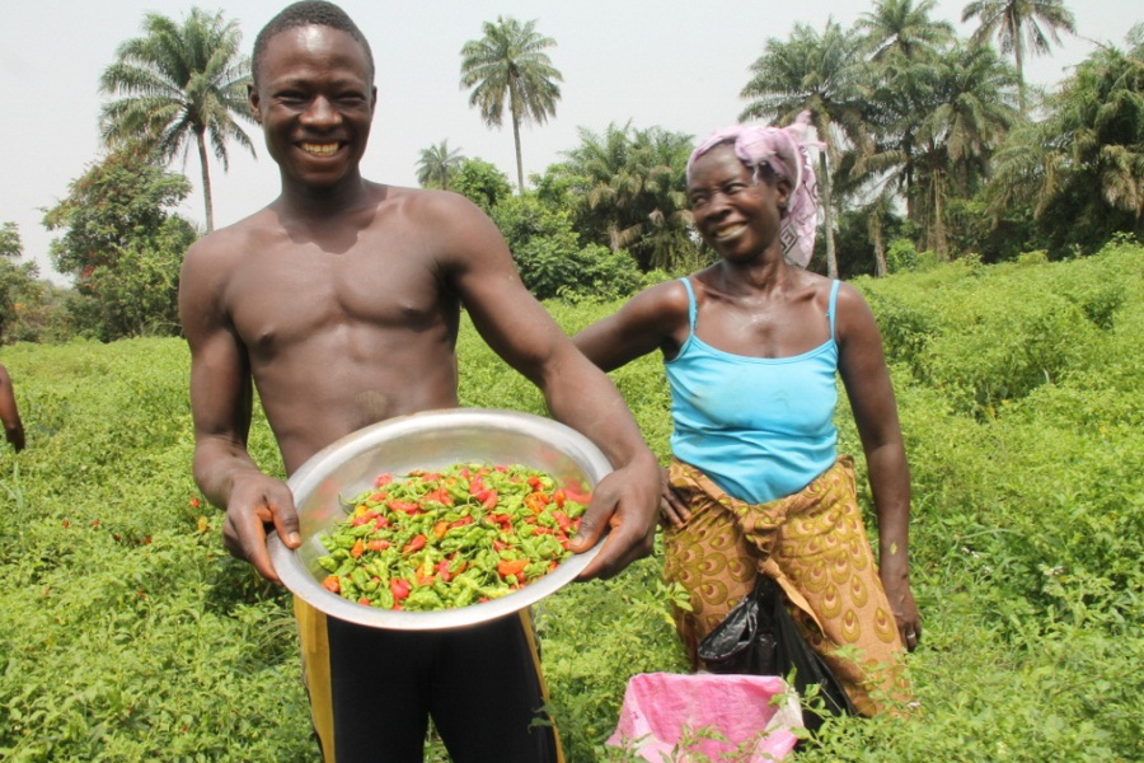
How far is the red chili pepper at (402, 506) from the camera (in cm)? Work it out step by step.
Opposite edges: (386, 505), (422, 509)
Real size: about 6.0 cm
Apparent size = sqrt((422 - 386)^2 + (509 - 505)^2) = 36 px
Focal length: about 960 px
Distance from the camera = focal length * real size / apparent size = 960 * 6.0 / 36 = 160.0 cm
